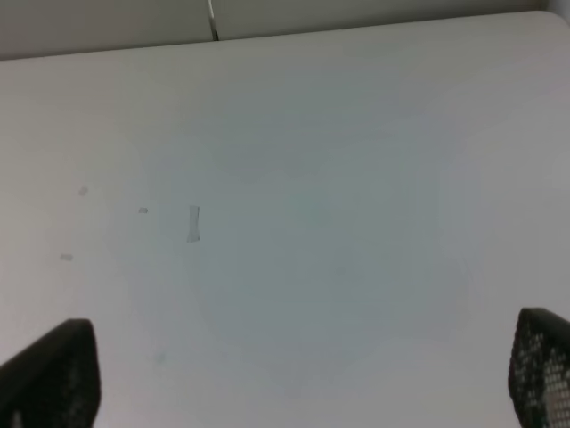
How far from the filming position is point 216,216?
0.482m

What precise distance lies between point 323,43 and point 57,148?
321 mm

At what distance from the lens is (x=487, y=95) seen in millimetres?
554

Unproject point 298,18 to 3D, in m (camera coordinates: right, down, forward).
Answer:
(0.018, -0.235, 0.637)

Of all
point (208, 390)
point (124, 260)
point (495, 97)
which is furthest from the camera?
point (495, 97)

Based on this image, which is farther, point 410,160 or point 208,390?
point 410,160

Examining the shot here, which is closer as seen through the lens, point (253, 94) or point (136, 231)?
point (136, 231)

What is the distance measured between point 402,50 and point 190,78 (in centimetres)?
24.3

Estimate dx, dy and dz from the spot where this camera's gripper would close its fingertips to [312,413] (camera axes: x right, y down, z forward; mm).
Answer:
(15, 102, 247)

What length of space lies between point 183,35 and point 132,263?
12.53 inches

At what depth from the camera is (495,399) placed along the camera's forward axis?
36.2 centimetres

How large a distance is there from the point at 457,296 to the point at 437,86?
10.01 inches

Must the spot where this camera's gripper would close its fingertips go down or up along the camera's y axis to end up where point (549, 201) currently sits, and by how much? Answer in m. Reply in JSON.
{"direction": "up", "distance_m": 0.044}

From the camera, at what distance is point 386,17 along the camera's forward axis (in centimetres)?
64.5

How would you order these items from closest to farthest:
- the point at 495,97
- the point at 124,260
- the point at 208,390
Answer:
the point at 208,390 < the point at 124,260 < the point at 495,97

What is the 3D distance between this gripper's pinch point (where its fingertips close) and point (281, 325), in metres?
0.295

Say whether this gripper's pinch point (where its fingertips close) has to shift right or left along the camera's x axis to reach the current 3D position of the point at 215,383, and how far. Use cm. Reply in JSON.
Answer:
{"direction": "left", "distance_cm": 5.3}

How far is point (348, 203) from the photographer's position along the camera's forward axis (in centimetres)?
47.9

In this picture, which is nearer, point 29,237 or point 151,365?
point 151,365

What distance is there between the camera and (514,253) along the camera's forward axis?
1.417 feet

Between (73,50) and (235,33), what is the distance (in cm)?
19.6

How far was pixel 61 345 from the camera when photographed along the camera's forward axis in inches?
4.05

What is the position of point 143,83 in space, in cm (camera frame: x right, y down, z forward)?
(-15.9, -15.3, 61.6)

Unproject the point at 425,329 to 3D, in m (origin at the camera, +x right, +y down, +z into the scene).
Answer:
(0.104, 0.082, 0.398)

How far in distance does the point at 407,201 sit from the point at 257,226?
0.134 metres

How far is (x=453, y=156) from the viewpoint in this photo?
505mm

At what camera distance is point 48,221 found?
495 millimetres
